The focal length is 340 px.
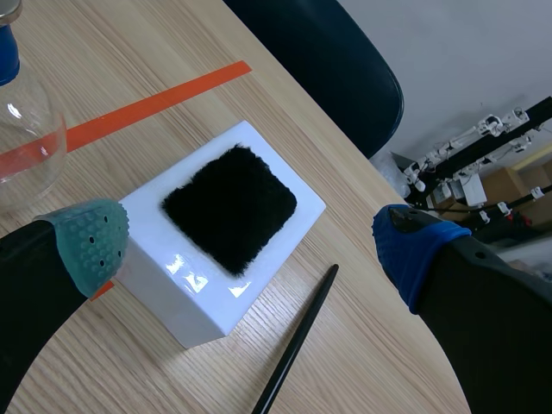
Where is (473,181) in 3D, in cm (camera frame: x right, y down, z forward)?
(97.7, -12.1, 169.8)

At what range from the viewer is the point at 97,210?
0.325 ft

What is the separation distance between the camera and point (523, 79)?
133.5cm

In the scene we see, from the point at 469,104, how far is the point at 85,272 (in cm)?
170.2

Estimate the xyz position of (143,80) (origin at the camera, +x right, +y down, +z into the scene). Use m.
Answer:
(-0.150, -0.135, 0.363)

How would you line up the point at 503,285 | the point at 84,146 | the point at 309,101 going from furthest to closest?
the point at 309,101, the point at 84,146, the point at 503,285

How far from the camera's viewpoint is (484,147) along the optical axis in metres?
1.494

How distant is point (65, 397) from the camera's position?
22.2 centimetres

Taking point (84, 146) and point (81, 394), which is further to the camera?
point (84, 146)

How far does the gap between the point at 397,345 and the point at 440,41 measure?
4.196 feet

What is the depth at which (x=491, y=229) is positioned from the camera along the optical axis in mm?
2115

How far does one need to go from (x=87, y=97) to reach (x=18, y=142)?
0.457 feet

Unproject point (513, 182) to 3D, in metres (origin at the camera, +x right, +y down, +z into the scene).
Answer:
(1.137, -0.113, 1.633)

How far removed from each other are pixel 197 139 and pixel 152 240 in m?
0.177

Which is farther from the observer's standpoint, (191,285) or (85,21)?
(85,21)

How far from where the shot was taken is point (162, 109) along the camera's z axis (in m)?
0.360

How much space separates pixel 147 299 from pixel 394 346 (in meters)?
0.281

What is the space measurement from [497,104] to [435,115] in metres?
0.245

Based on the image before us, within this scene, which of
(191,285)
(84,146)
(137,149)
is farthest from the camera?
(137,149)

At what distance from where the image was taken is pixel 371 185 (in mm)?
494

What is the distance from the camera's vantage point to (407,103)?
59.96 inches

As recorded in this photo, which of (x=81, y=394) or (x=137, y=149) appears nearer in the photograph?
(x=81, y=394)

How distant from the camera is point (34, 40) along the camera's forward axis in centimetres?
31.8
